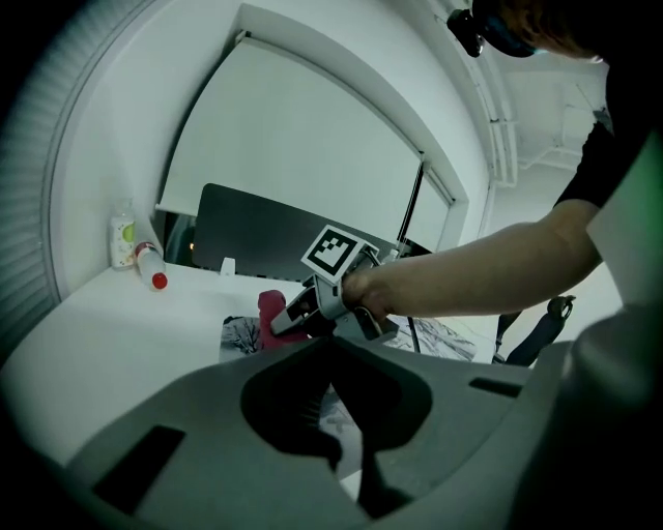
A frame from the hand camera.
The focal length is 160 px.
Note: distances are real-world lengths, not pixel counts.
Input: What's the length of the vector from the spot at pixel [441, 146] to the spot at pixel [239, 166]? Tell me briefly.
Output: Looks like 1235 mm.
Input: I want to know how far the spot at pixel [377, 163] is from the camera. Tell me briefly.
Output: I'd say 765 mm.
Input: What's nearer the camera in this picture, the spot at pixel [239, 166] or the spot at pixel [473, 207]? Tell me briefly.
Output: The spot at pixel [239, 166] is closest.
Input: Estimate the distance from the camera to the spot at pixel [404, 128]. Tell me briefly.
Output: 768 mm.
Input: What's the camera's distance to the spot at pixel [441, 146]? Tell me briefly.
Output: The camera is 800 mm from the spot at pixel [441, 146].
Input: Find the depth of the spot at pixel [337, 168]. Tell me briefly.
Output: 665 mm from the camera.
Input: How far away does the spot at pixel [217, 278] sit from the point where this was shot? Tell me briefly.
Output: 379 mm or so.
